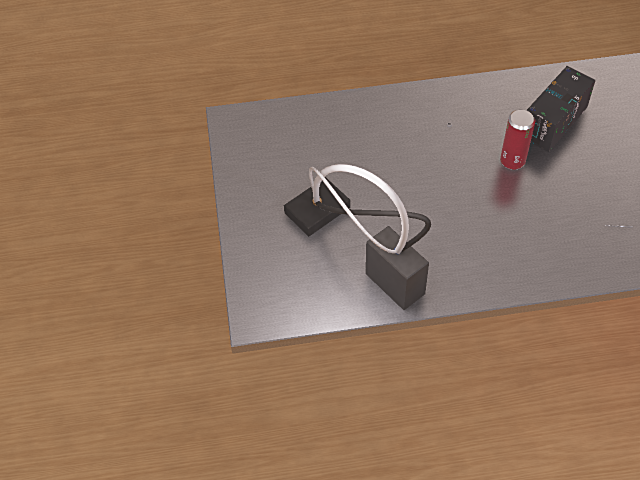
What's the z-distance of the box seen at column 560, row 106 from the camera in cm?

198

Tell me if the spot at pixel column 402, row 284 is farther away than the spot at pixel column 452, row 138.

no

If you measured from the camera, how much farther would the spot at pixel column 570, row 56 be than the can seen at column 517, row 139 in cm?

119

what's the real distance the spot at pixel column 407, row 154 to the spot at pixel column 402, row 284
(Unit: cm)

39

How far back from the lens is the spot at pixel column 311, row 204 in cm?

192

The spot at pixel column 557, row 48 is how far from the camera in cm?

313

